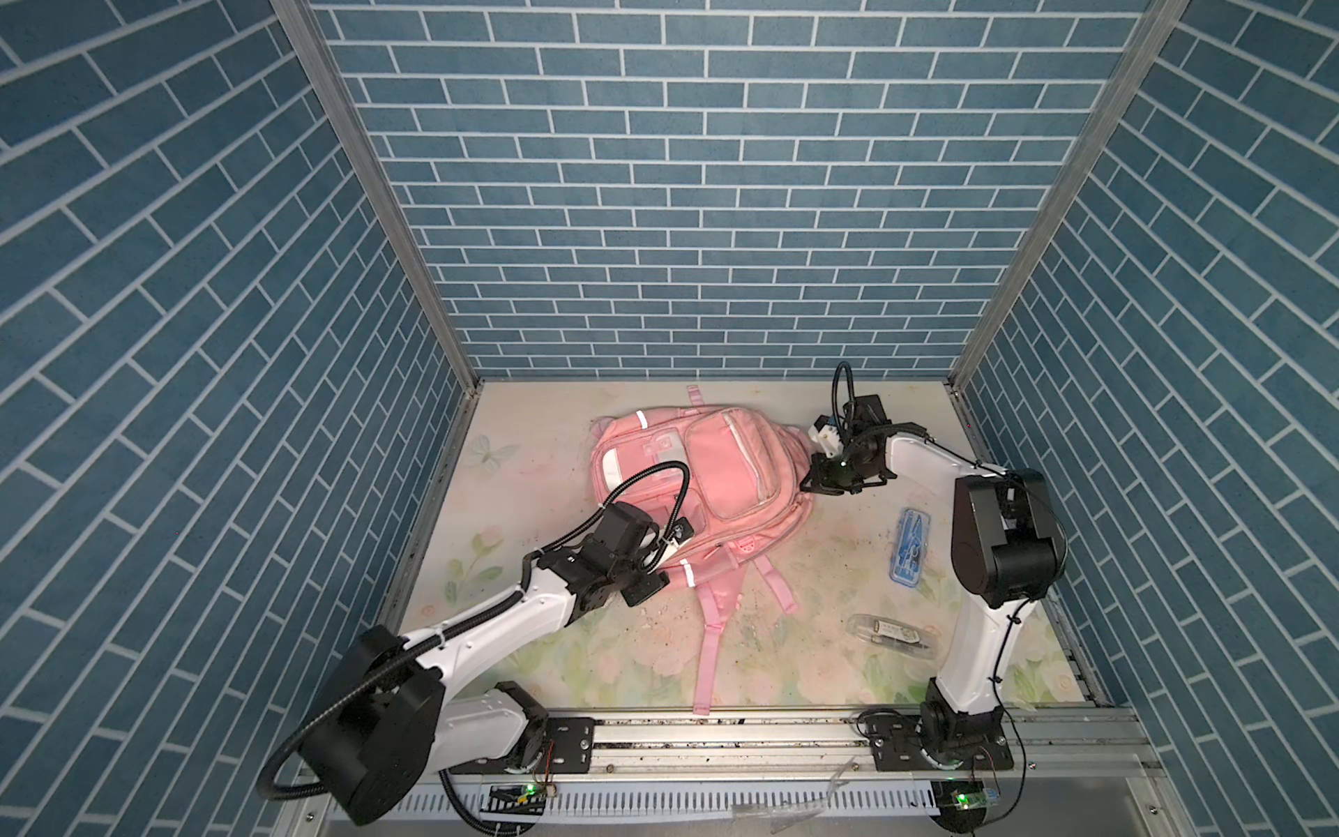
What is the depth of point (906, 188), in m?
0.919
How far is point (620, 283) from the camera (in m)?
1.066
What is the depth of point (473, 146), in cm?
86.0
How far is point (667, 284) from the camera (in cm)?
107.0
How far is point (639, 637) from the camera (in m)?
0.859
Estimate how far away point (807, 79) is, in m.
0.780
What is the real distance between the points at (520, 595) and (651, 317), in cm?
72.8
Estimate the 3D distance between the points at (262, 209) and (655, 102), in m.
0.570
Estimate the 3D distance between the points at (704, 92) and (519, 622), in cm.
79.3
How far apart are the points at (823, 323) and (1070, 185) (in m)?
0.485
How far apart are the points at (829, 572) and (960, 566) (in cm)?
38.1
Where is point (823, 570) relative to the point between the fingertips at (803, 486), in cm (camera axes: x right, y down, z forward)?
2.6, 14.7, -5.7
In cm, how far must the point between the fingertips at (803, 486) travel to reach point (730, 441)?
16.5
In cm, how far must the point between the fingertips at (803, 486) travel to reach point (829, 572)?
16.5
